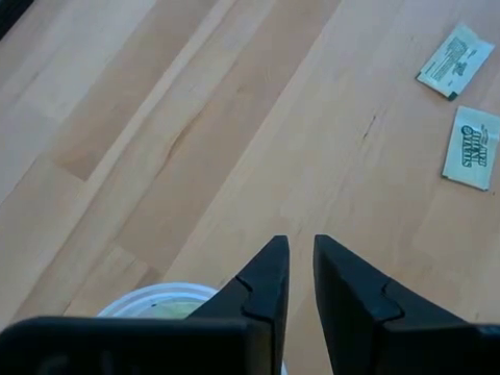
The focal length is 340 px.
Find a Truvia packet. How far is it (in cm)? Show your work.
Location: (446, 74)
Opposite edges: (437, 49), (472, 75)
Size in the image = √((472 - 437)² + (75 - 49)²) = 44 px
Real size ≈ 3.5 cm
Distance from the camera = focal length · real size / size in the image = 340 · 3.5 / 44 = 27.0 cm
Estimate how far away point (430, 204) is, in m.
0.247
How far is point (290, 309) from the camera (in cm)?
23.4
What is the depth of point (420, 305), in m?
0.062
